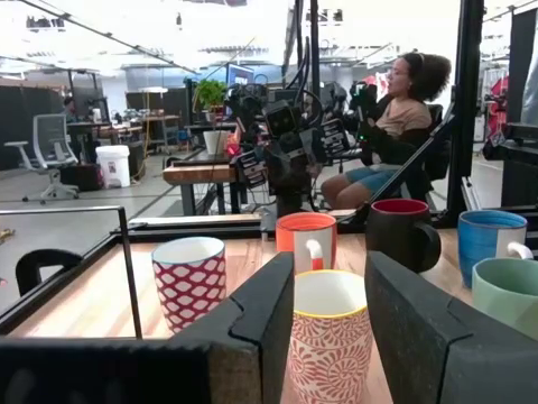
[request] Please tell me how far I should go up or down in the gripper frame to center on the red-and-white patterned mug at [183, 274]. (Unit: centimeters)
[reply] It's 14.6 centimeters down in the gripper's frame.
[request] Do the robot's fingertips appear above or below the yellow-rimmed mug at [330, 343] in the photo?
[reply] The robot's fingertips appear above the yellow-rimmed mug at [330, 343] in the photo.
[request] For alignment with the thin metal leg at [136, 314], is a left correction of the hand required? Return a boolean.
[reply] True
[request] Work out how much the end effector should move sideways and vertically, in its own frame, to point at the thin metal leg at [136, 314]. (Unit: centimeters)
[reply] You'd move 17.1 centimeters to the left and 16.4 centimeters down.
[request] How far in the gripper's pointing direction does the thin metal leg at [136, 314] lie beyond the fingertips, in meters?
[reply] Roughly 0.195 meters.
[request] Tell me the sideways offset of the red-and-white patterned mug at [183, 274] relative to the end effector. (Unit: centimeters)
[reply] About 13.8 centimeters to the left, I think.
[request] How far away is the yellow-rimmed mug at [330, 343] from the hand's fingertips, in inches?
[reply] Estimated at 7.3 inches.
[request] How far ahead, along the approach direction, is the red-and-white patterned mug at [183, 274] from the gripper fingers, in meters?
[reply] Something like 0.241 meters.
